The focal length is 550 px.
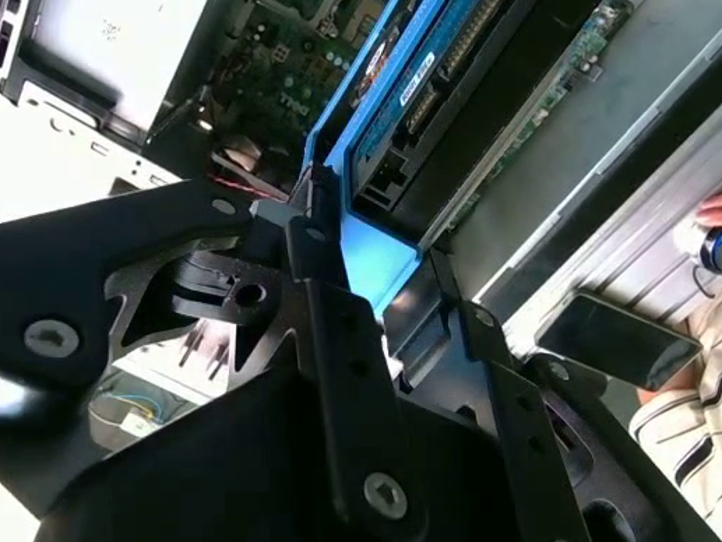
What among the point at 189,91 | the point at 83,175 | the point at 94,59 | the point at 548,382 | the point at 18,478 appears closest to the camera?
the point at 18,478

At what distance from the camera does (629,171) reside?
12.54 inches

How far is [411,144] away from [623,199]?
0.772 feet

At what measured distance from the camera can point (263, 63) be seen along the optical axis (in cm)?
43.7

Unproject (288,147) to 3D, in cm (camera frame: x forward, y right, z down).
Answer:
(43.2, -5.7, -9.7)

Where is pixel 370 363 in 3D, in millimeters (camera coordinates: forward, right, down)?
(84, 1, 14)

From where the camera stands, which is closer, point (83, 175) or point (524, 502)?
point (524, 502)

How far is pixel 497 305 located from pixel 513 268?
0.027 metres

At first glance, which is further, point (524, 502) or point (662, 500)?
point (662, 500)

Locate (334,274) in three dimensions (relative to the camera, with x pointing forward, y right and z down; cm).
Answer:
(10.5, -0.5, 0.1)

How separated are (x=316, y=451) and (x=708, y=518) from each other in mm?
719

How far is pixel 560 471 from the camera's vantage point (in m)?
0.084

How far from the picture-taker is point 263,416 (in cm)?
7.4

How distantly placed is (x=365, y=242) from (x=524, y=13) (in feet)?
0.209

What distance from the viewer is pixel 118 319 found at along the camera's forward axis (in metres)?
0.088

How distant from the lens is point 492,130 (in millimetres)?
135

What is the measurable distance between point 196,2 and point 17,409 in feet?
0.923

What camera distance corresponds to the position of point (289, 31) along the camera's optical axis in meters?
0.424

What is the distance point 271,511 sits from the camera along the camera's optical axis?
0.064 metres

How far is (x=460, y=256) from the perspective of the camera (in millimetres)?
463

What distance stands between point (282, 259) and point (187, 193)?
22mm

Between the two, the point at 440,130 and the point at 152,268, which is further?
the point at 440,130

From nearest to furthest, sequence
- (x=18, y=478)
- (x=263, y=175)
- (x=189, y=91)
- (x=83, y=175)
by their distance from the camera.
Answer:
1. (x=18, y=478)
2. (x=263, y=175)
3. (x=189, y=91)
4. (x=83, y=175)
